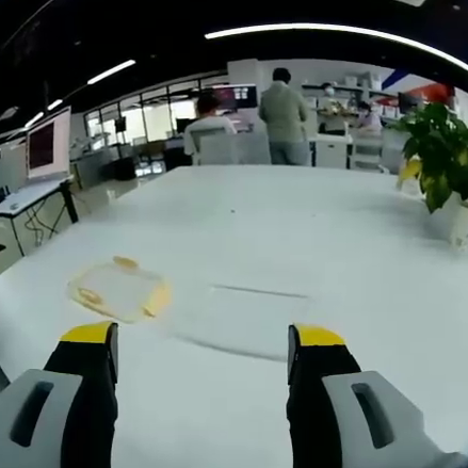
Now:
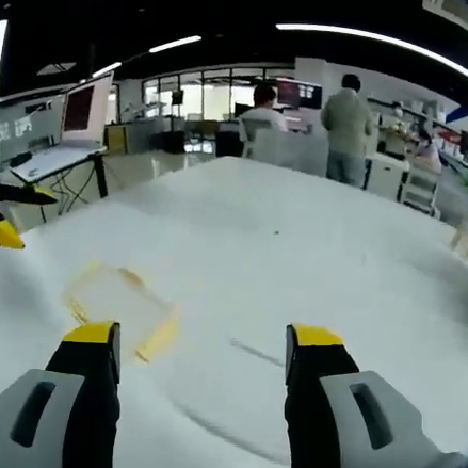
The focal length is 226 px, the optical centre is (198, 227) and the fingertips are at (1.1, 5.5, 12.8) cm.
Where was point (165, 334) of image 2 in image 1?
[162, 294]
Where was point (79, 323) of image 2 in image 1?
[88, 308]
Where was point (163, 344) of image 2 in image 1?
[161, 302]
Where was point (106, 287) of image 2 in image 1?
[104, 277]
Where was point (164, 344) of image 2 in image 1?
[162, 302]
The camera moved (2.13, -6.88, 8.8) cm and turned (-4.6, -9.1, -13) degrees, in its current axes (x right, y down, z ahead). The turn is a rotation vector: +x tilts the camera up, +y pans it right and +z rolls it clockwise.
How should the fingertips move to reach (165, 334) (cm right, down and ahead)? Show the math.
Match in image 1: (162, 294)
Lens distortion: too large to triangulate
Depth by eye ≈ 26.5 cm
Right of the camera ≈ -4.2 cm
Down from the camera ≈ 13.6 cm
From the fingertips = (right, down, depth) - fingertips = (-4.2, 13.6, 26.5) - (1.1, 5.5, 12.8) = (-5.3, 8.1, 13.7) cm
If I closed now, would that point be between the fingertips? no
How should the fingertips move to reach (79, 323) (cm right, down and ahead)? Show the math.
Match in image 1: (88, 308)
Lens distortion: too large to triangulate
Depth by eye ≈ 26.7 cm
Right of the camera ≈ -16.9 cm
Down from the camera ≈ 13.6 cm
From the fingertips = (right, down, depth) - fingertips = (-16.9, 13.6, 26.7) - (1.1, 5.5, 12.8) = (-18.0, 8.1, 13.9) cm
If I closed now, would that point be between the fingertips? no
